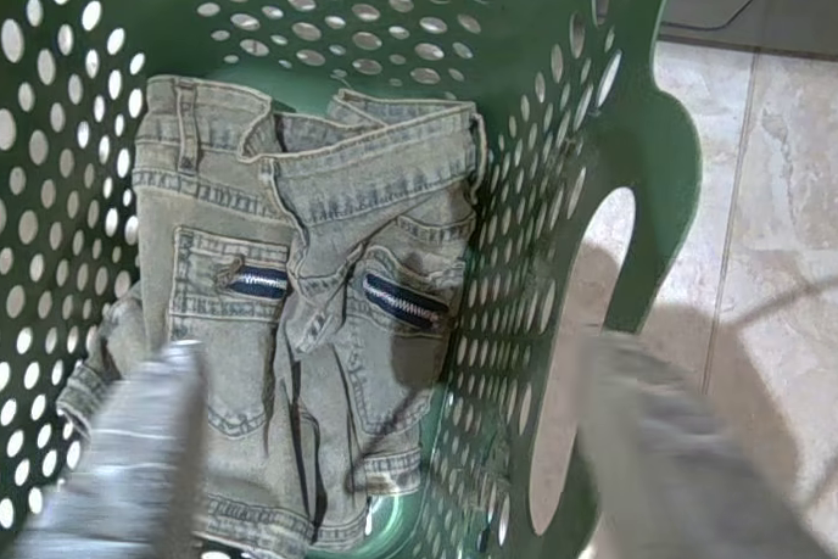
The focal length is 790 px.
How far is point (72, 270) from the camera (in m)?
0.448
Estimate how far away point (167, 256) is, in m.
0.488
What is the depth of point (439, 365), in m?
0.513
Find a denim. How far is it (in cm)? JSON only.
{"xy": [301, 210], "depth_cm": 44.7}
